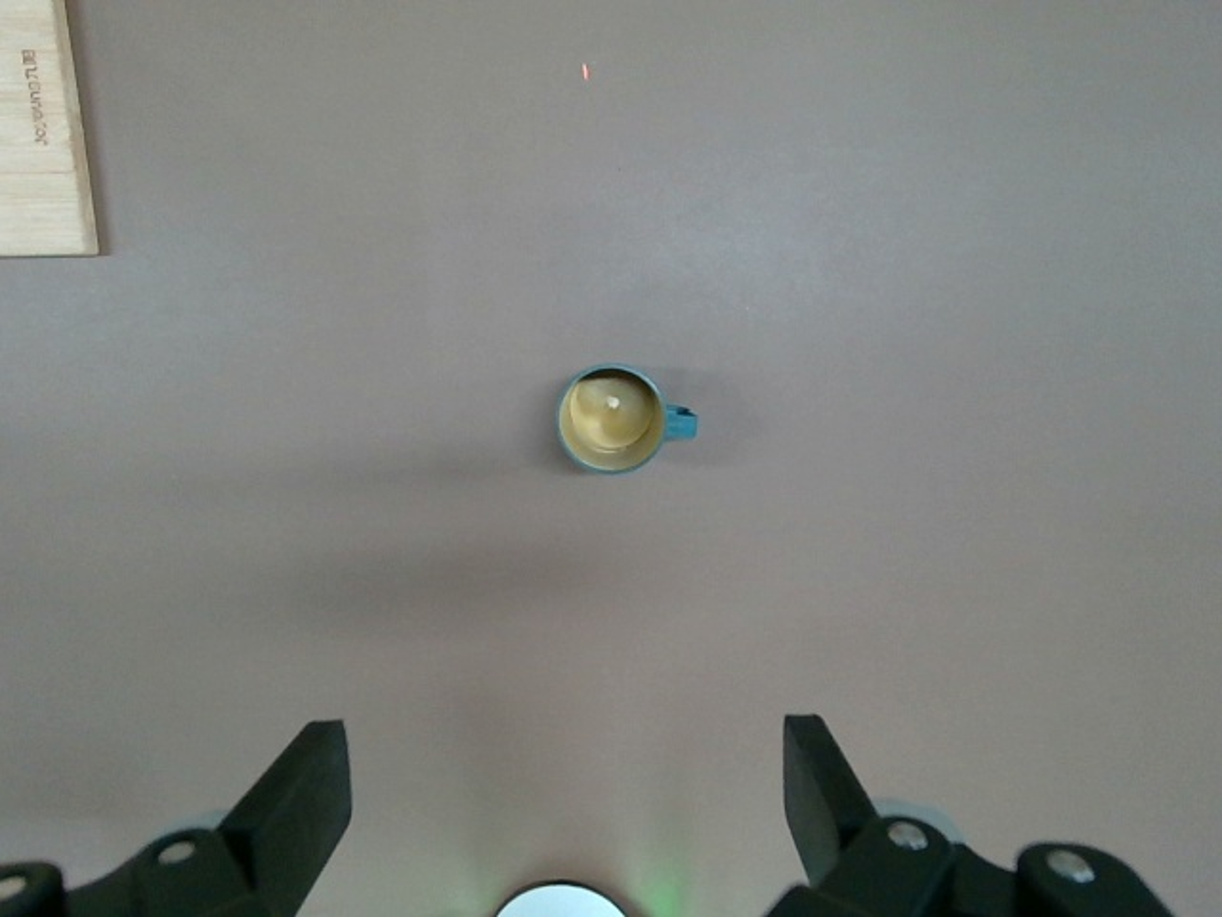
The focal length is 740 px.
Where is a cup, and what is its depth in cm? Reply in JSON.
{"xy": [617, 419], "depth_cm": 63.7}
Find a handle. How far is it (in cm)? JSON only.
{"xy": [680, 421], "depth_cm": 61.4}
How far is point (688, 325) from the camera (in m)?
0.630
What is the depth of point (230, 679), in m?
0.694
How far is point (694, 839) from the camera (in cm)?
71.6
